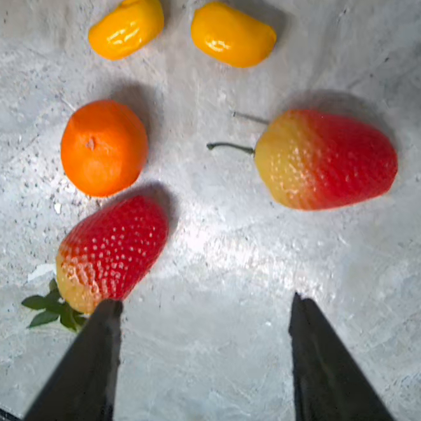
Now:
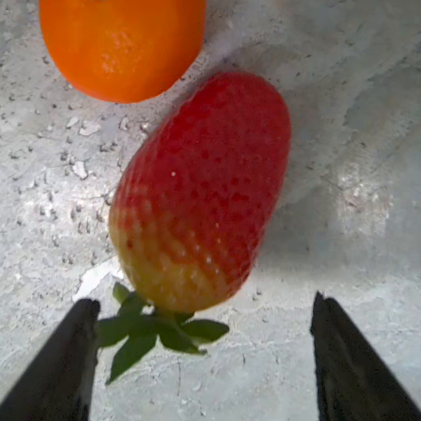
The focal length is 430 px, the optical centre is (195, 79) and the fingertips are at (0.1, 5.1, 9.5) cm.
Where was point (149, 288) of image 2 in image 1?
[65, 291]
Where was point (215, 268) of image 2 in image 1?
[96, 296]
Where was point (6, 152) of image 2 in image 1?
[23, 181]
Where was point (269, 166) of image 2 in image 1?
[145, 256]
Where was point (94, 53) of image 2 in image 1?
[81, 167]
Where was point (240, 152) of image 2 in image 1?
[131, 244]
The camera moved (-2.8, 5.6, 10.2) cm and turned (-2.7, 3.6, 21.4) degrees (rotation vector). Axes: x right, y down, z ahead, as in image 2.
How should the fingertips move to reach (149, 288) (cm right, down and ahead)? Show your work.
Match in image 1: (65, 291)
Lens distortion: small, but non-square pixels can throw off triangulation
Depth ~ 10.0 cm
Right of the camera ~ -1.1 cm
Down from the camera ~ 4.5 cm
Offset = (right, down, depth) - fingertips = (-1.1, 4.5, 10.0) - (0.1, 5.1, 9.5) = (-1.2, -0.6, 0.5) cm
If I closed now, would that point be between the fingertips? maybe
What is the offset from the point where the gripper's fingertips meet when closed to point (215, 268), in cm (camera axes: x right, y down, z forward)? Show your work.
Match in image 1: (96, 296)
Lens distortion: small, but non-square pixels can throw off triangulation
Depth ~ 10.2 cm
Right of the camera ~ 0.5 cm
Down from the camera ~ 4.2 cm
Offset = (right, down, depth) - fingertips = (0.5, 4.2, 10.2) - (0.1, 5.1, 9.5) = (0.4, -0.9, 0.7) cm
If I closed now, would that point be between the fingertips? maybe
